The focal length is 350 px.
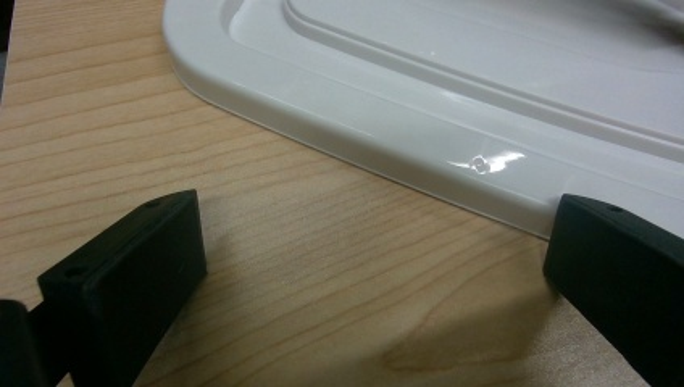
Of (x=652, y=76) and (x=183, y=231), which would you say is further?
(x=652, y=76)

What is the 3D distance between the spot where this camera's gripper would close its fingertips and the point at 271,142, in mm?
41

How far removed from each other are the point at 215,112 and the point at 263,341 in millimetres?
78

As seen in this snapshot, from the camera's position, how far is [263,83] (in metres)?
0.114

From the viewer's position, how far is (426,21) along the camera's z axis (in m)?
0.139

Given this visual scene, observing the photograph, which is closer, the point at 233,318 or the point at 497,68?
the point at 233,318

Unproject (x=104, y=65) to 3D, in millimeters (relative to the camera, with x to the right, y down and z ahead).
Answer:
(-90, -49, 131)

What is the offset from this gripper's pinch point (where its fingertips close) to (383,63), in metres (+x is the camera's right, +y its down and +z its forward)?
(0.006, -0.056, 0.017)

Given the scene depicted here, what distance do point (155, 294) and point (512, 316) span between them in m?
0.088

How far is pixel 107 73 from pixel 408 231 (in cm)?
12.4

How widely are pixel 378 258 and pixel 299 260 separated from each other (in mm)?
23

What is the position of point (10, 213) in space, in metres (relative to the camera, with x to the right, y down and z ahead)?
(-0.101, 0.006, 0.106)

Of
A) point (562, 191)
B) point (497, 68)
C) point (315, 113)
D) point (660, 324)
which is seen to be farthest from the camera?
point (497, 68)

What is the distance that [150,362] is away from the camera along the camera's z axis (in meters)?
0.089

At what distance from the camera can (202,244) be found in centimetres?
8.3

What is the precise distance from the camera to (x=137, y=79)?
0.128m

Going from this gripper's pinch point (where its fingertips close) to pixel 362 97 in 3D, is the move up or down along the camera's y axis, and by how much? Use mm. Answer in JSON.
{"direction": "up", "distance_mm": 35}

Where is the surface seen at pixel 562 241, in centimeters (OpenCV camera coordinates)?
(5.2, 1.1, 8.3)

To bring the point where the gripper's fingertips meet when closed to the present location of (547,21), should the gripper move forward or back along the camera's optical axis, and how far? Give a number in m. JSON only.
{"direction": "forward", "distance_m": 0.026}

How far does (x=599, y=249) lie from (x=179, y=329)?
0.335 ft

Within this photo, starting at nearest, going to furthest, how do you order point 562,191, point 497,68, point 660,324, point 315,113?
1. point 660,324
2. point 562,191
3. point 315,113
4. point 497,68

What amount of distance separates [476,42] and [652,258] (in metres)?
0.100

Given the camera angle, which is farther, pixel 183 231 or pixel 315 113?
pixel 315 113

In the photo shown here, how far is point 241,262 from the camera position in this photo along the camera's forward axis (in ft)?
0.330

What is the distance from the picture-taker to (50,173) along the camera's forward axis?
112mm

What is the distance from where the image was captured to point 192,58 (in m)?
0.107

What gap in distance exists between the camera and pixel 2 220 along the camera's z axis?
0.344 ft
